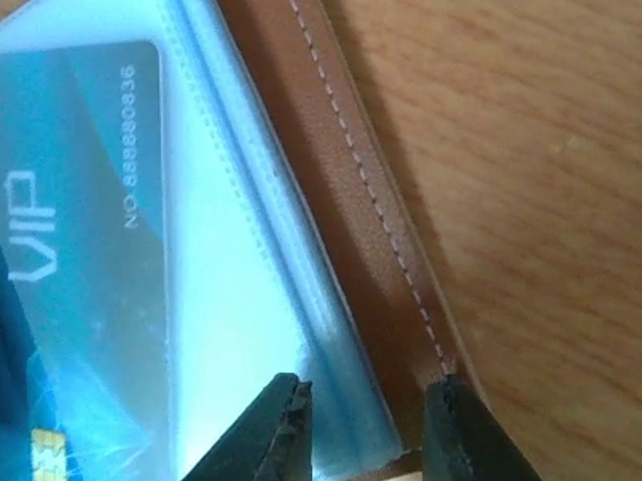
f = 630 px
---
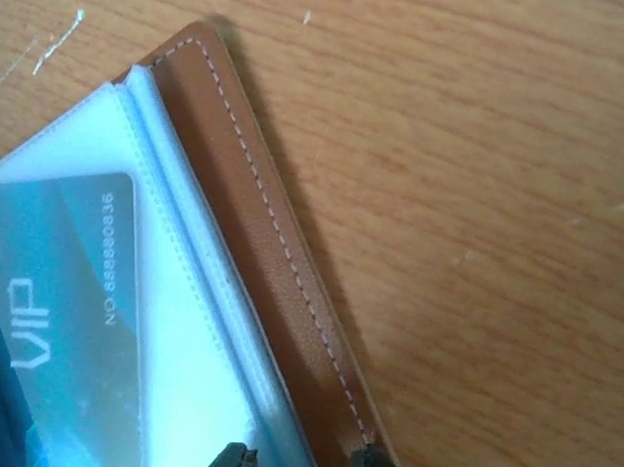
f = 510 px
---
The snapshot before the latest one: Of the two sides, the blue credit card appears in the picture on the left.
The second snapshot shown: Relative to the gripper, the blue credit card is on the left.
